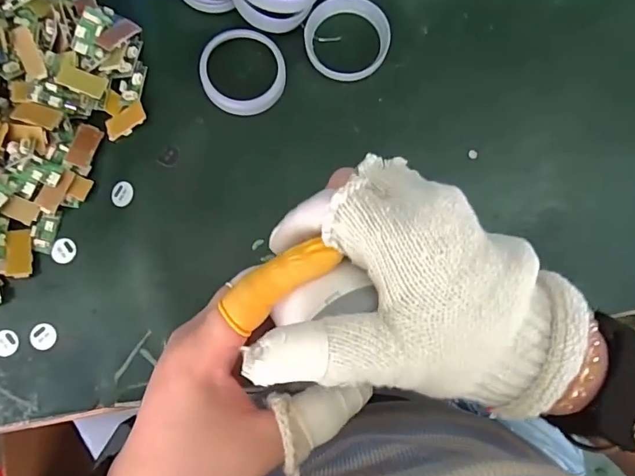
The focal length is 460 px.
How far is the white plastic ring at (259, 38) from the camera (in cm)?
31.9
